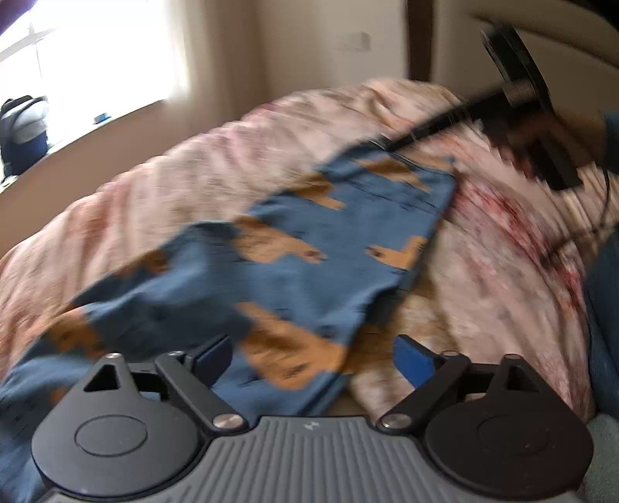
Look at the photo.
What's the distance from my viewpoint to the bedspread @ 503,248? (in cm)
19.8 centimetres.
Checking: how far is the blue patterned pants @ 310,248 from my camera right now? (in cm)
19.5 centimetres.
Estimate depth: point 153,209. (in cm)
24.4 centimetres.
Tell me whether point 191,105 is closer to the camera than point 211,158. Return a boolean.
False
